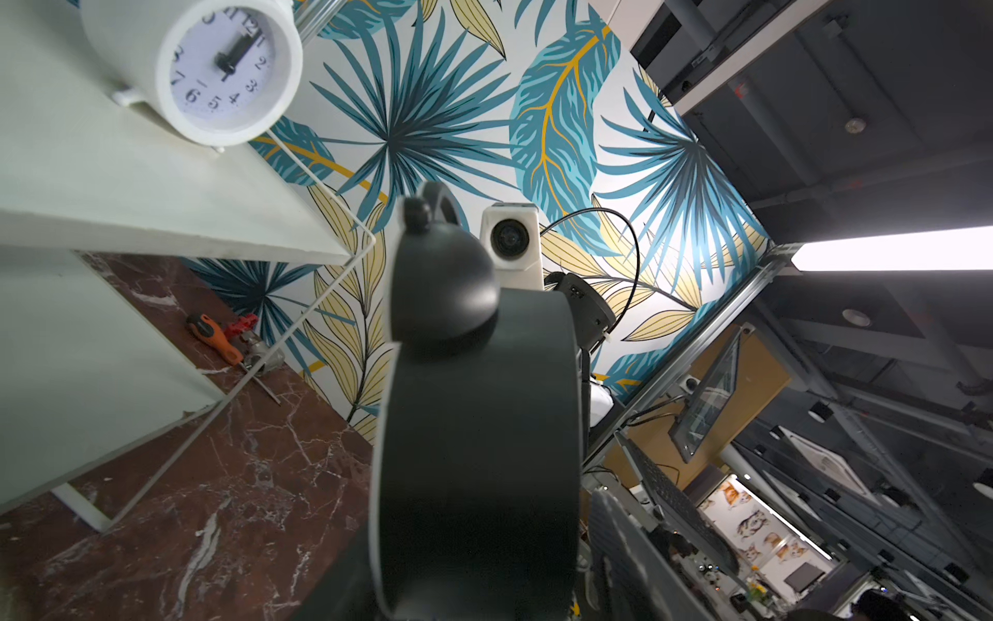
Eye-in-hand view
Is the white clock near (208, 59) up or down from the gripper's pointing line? Up
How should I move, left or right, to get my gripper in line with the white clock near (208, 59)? Left
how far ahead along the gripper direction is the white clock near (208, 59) 16.4 cm
